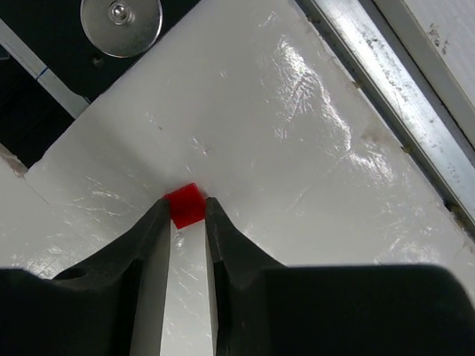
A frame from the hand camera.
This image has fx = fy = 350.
Q1. Treated as a south-up map, would the round metal disc lie to the north of the tiny red lego chip at <187, 204>?
A1. no

Q2. In a Cartesian frame with y pointing up over the image, would subtracting the y of the round metal disc from the y of the tiny red lego chip at <187, 204> give a negative or positive number?
A2. negative

